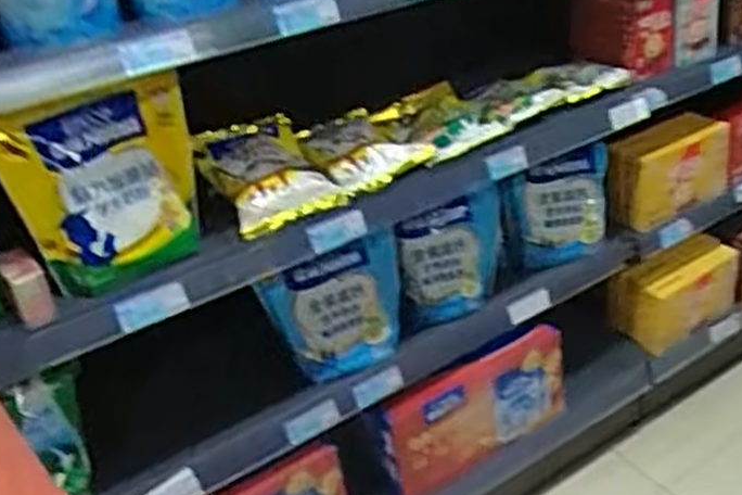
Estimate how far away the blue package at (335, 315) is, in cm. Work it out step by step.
Edges: (260, 302), (396, 245)
Real size ~ 23.3 cm
Apparent size = sqrt((396 - 260)**2 + (302 - 245)**2) = 147 px
Focal length ~ 860 px
Distance = focal length * real size / apparent size = 860 * 23.3 / 147 = 136.3 cm
